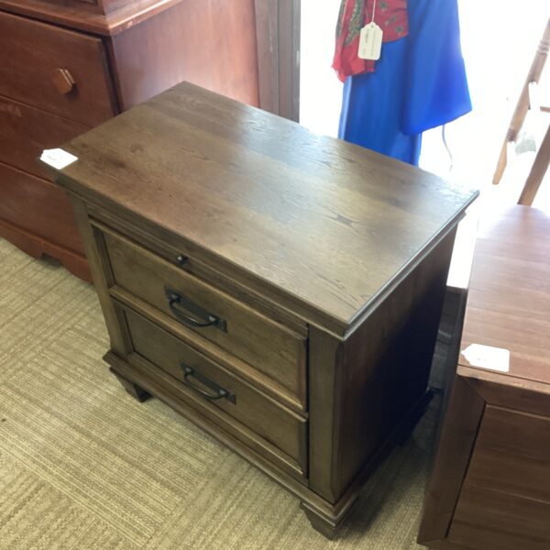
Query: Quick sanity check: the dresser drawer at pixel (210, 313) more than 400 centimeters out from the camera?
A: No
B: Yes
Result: A: No
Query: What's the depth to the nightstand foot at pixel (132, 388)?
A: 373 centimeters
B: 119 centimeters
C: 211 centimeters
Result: C: 211 centimeters
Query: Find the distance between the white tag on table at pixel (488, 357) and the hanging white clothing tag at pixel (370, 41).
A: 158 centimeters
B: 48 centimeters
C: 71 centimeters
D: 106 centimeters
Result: C: 71 centimeters
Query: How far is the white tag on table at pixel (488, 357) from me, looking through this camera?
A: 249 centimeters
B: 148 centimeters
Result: B: 148 centimeters
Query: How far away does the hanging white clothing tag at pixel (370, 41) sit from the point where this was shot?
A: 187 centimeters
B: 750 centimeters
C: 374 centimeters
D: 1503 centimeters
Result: A: 187 centimeters
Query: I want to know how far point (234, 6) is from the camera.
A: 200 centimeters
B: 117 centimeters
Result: A: 200 centimeters
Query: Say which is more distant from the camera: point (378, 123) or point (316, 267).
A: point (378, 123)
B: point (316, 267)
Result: A: point (378, 123)
